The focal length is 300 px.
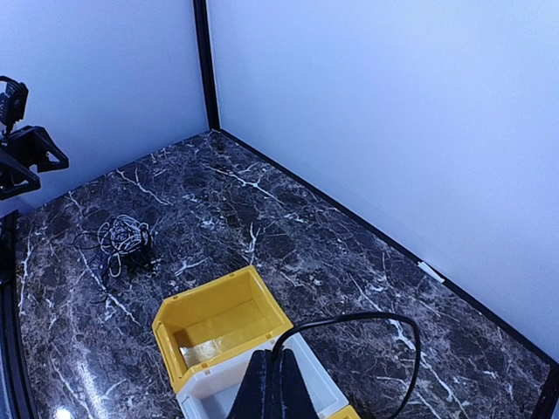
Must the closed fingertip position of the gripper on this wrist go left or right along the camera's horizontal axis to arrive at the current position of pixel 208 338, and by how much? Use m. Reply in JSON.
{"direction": "left", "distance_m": 0.097}

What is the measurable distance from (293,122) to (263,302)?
0.440 meters

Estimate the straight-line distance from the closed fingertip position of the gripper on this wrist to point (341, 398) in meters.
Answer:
0.261

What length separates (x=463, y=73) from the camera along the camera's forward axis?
0.335 meters

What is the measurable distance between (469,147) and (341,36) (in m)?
0.297

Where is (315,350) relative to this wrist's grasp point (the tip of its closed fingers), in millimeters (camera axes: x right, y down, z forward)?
(66, 156, 315)

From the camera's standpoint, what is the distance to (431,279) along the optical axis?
1.603ft

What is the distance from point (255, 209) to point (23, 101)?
19.36 inches

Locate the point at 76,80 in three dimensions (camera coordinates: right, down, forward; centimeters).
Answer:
(-53.3, -35.4, 64.6)

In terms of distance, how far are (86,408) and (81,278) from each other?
26.8 centimetres

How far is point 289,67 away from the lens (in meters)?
0.614

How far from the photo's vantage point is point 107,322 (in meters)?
0.440

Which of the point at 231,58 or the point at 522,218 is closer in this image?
the point at 522,218

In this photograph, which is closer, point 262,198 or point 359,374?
point 359,374

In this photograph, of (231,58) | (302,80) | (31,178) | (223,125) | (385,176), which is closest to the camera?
(31,178)

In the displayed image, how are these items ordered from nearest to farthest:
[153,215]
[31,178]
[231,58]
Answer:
1. [31,178]
2. [153,215]
3. [231,58]

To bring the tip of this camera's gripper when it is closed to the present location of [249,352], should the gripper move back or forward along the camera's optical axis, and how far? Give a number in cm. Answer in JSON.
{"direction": "forward", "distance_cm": 24.2}

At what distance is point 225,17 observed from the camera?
702 mm

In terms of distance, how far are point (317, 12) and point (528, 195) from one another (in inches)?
19.10

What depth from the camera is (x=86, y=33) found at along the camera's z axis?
0.595 m

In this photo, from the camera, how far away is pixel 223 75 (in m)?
0.842

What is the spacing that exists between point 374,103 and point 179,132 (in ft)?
2.221

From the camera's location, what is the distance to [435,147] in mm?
428

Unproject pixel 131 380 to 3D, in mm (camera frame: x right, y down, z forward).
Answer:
(-210, 255, 366)

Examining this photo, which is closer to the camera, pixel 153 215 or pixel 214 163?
pixel 153 215

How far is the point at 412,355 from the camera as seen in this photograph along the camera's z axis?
385mm

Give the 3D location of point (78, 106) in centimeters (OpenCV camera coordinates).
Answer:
(-54.2, -29.0, 68.7)
